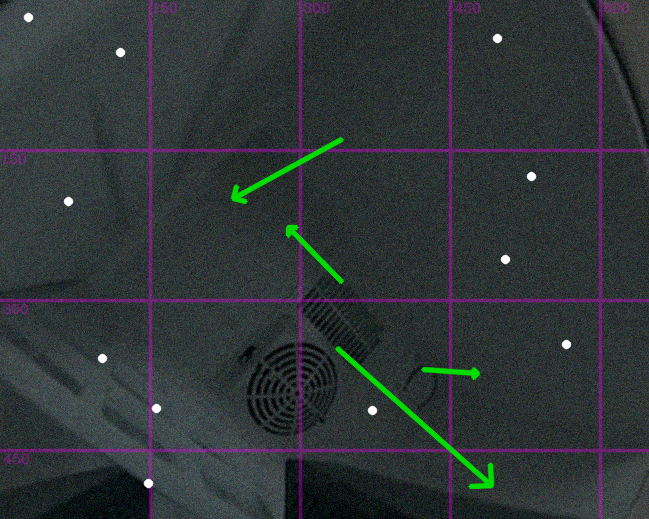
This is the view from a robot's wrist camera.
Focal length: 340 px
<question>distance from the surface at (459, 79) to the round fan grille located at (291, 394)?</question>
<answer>9.2 inches.</answer>
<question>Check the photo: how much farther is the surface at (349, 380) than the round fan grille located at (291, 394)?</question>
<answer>1.6 inches.</answer>
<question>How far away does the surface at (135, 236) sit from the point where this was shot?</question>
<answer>8.0 inches.</answer>
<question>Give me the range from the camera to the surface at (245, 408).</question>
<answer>9.5 inches.</answer>
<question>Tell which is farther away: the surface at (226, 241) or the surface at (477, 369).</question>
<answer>The surface at (477, 369).</answer>
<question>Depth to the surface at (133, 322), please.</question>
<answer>8.0 inches.</answer>
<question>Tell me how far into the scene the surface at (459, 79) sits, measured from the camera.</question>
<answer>6.1 inches.</answer>
